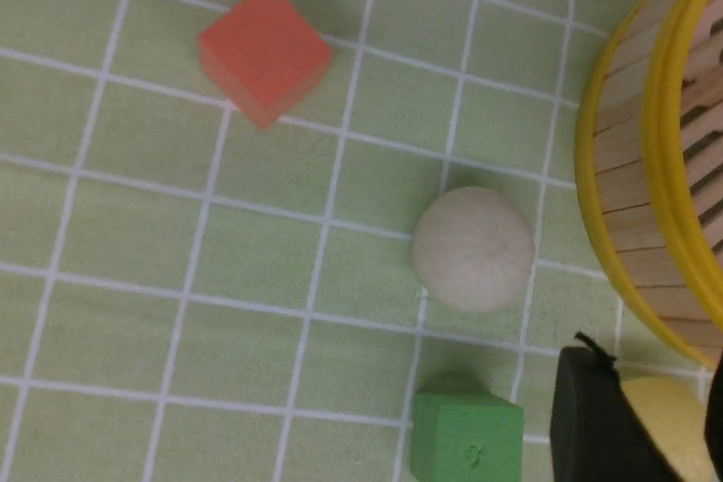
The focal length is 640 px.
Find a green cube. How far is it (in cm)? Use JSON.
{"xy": [468, 424], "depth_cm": 25.0}
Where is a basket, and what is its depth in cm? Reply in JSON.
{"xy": [720, 119], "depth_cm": 30.2}
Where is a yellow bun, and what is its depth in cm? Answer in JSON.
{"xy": [670, 410], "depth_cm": 27.8}
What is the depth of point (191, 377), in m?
0.257
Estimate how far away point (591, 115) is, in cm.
29.7
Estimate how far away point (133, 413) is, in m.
0.251
